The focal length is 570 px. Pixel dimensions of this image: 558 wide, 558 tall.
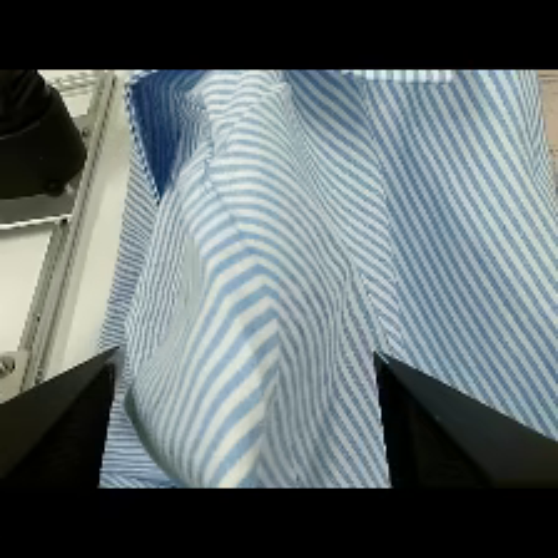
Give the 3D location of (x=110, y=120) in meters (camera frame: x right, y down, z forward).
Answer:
(-0.164, -0.236, 0.713)

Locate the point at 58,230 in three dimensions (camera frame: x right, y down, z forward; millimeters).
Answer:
(-185, -80, 577)

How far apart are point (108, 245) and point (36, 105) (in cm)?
14.9

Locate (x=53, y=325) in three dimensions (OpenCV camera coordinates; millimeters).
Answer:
(-165, 14, 500)

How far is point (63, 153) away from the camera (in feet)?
1.932

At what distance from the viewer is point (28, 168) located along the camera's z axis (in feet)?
1.889

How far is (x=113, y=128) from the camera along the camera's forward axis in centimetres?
70.3

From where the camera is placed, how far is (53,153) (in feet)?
1.902

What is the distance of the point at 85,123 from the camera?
69.0cm

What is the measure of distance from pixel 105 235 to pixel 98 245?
0.048ft

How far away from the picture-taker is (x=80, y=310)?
19.87 inches

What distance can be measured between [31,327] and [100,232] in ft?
0.414

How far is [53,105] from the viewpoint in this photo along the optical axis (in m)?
0.565

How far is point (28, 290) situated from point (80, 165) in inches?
6.50

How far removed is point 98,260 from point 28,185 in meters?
0.126

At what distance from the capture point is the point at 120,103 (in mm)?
738

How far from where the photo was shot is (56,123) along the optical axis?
1.868 feet
